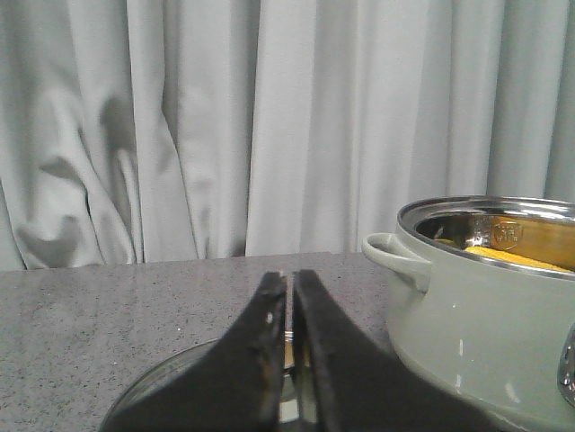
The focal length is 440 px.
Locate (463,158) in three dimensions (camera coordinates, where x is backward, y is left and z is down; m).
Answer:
(-0.739, -0.290, -0.065)

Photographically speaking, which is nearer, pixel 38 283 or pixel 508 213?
pixel 508 213

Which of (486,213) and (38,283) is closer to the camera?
(486,213)

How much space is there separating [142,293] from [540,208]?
47.6 cm

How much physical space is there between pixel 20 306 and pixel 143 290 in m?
0.14

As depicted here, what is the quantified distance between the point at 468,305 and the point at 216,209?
0.44 metres

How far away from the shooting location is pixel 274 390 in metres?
0.07

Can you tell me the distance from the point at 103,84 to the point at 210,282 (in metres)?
0.30

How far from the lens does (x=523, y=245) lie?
0.48 meters

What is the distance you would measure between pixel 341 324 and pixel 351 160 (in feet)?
2.11

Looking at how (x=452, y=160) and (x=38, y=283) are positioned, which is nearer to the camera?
(x=38, y=283)

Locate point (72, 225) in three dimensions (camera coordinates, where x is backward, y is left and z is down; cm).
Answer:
(-63.2, 30.6, 3.9)

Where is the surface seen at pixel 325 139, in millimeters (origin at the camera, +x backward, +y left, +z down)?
(-681, -58, -89)

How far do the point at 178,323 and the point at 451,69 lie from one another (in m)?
0.55

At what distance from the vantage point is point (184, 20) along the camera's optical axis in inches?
24.58

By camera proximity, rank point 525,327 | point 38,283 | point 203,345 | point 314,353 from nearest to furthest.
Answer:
1. point 314,353
2. point 525,327
3. point 203,345
4. point 38,283

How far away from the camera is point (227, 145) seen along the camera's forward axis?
25.54 inches

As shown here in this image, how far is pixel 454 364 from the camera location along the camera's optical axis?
33.0 centimetres

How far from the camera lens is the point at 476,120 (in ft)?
2.36

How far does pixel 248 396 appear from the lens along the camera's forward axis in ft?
0.20

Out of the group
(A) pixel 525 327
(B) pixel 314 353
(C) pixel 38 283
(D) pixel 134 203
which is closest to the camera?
(B) pixel 314 353

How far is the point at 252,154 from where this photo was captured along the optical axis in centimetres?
66.7

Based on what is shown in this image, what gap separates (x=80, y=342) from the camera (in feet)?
1.48
